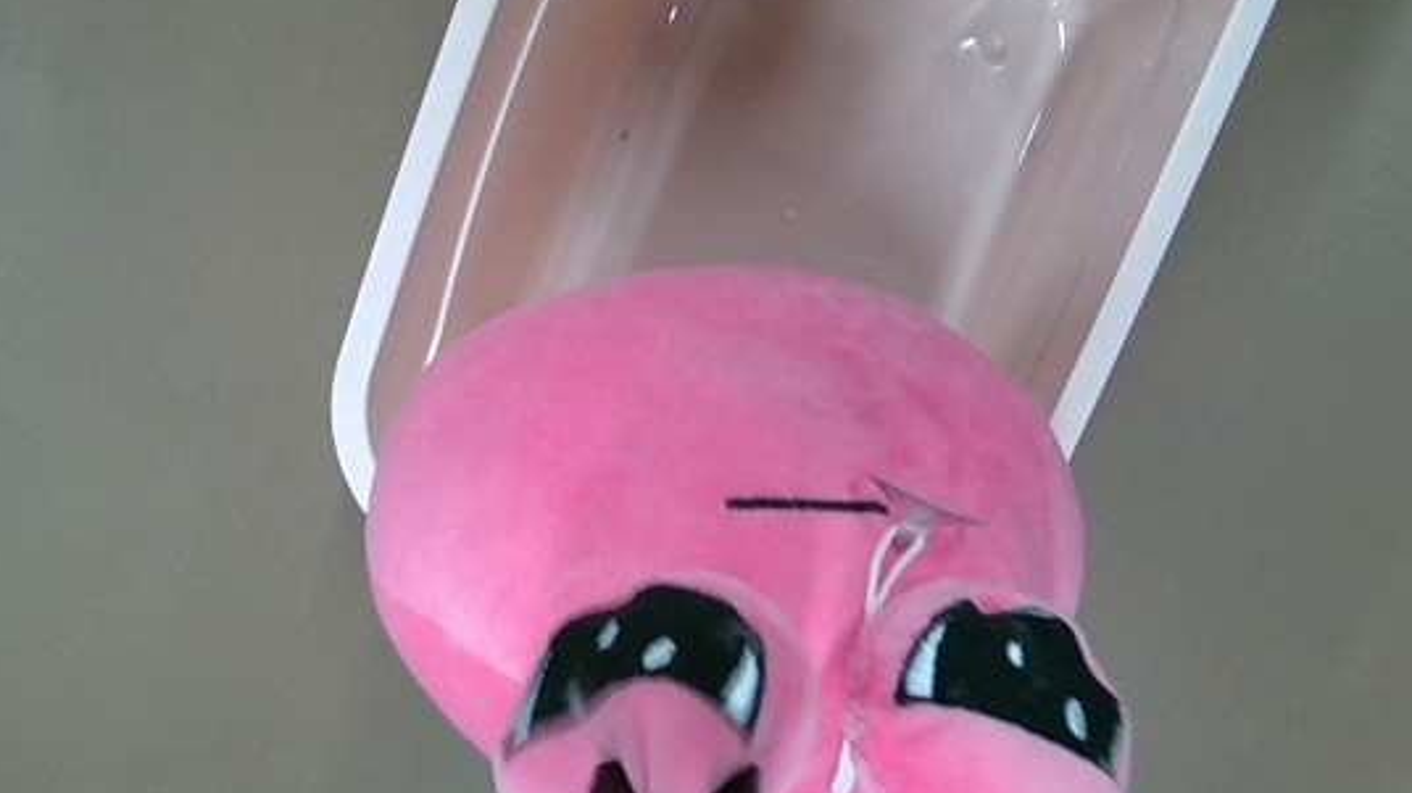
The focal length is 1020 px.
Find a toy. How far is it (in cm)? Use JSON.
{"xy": [712, 522], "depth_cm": 19.3}
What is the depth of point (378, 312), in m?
0.33
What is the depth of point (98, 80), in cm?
46.6
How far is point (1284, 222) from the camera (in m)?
0.45
